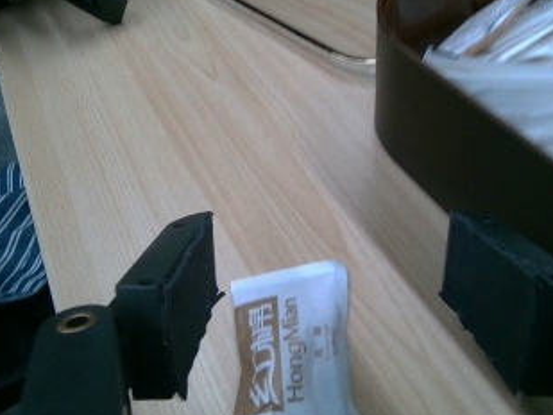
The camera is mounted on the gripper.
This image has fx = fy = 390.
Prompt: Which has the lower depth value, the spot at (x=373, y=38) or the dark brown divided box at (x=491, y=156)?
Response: dark brown divided box at (x=491, y=156)

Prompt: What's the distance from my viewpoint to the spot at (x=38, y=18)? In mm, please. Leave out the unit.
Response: 323

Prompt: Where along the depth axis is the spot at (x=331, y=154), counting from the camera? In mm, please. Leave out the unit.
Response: 195

